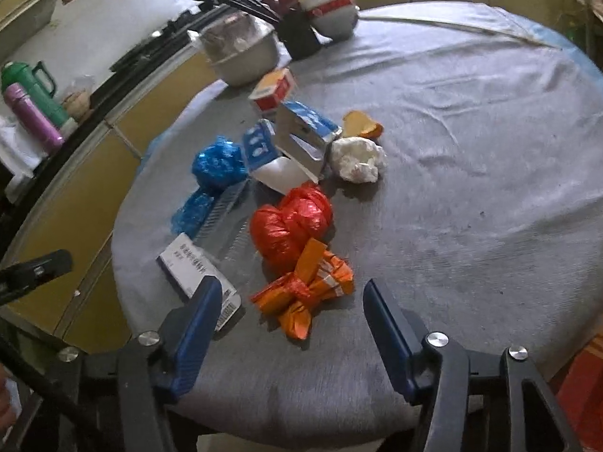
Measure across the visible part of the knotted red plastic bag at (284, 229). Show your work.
Actual span: about 6.9 cm
Opposite edges: (261, 253), (322, 192)
Span in pixels = sqrt((322 - 261)^2 + (253 - 192)^2) = 86 px
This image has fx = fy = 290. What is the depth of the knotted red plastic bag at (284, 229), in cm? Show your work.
Depth = focal length * actual span / span in pixels = 290 * 6.9 / 86 = 23.3 cm
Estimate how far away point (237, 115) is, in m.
0.512
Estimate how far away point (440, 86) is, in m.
0.312
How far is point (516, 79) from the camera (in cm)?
25.7
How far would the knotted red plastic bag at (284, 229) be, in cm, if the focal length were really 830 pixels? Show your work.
Depth = focal length * actual span / span in pixels = 830 * 6.9 / 86 = 66.6 cm
